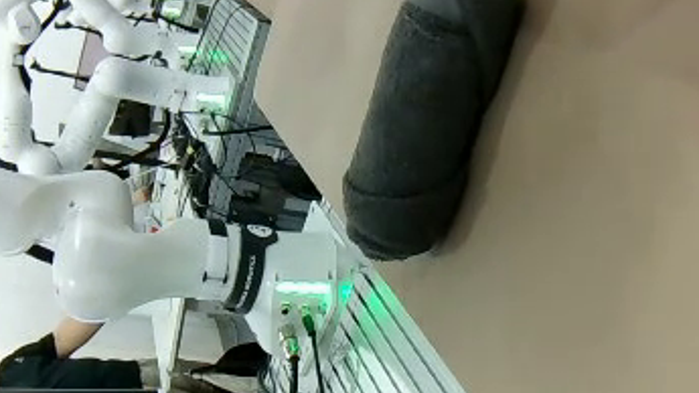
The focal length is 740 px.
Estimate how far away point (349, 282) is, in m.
1.006
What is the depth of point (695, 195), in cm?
33.2
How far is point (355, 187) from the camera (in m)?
0.497
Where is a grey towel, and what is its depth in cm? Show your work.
Location: (430, 104)
Endpoints: (373, 93), (481, 129)
Apparent size = sqrt((481 - 373)**2 + (129 - 93)**2) = 114 px
Actual size ~ 7.7 cm
Distance = focal length * actual size / apparent size = 740 * 7.7 / 114 = 50.0 cm
